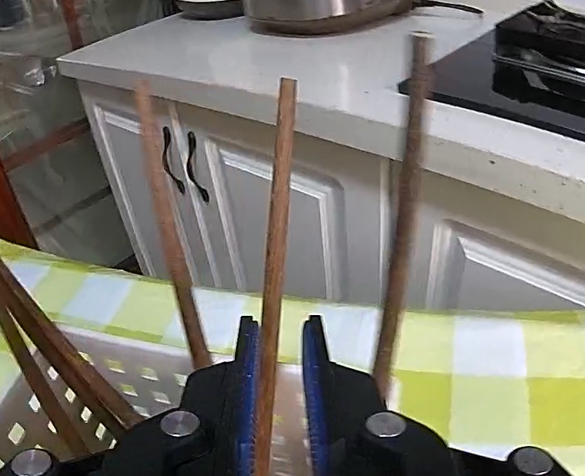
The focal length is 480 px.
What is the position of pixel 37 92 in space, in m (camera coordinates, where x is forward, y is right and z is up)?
(1.019, -0.632, 0.358)

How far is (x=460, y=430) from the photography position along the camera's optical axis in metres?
0.281

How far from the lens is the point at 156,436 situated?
0.075 m

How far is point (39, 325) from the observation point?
172 mm

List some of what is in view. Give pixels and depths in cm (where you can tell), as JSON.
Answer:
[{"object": "chopstick", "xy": [275, 247]}, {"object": "basket", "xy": [17, 424], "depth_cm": 15.9}]

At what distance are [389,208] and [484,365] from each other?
0.245 metres

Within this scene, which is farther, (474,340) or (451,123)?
(451,123)

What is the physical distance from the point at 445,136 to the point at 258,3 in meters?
0.474

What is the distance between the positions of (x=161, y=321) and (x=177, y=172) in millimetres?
473

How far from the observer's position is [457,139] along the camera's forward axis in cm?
39.5

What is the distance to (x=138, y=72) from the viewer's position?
2.244 feet

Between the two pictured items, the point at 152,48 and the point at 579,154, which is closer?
the point at 579,154

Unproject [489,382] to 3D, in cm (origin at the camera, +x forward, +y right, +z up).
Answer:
(30.6, 13.9, -10.3)

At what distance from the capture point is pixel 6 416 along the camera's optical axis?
15.4 cm

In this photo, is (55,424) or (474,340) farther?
(474,340)

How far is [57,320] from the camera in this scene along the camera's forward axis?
393mm

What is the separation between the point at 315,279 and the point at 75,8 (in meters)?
0.922

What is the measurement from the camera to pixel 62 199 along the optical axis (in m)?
1.190
